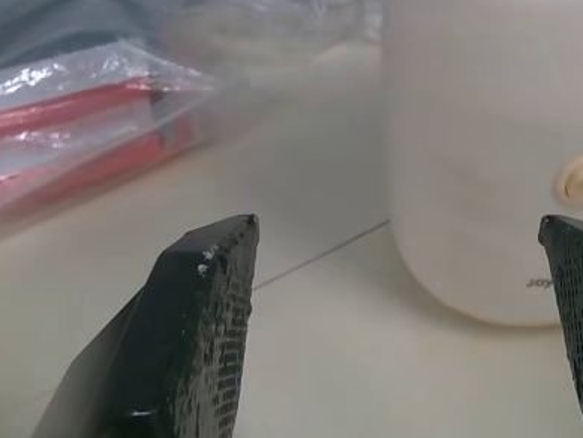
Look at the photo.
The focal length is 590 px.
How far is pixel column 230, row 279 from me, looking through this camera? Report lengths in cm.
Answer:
8.3 cm.
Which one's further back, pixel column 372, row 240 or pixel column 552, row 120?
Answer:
Pixel column 372, row 240.
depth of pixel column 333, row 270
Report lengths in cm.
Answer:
30.7 cm.
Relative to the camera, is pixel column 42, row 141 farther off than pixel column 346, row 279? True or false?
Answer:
True.
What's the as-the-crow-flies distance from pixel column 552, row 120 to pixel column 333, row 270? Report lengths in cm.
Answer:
14.9 cm.
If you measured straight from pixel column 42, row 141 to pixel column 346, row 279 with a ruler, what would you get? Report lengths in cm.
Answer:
21.7 cm.
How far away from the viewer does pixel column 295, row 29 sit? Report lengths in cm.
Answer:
45.8 cm.
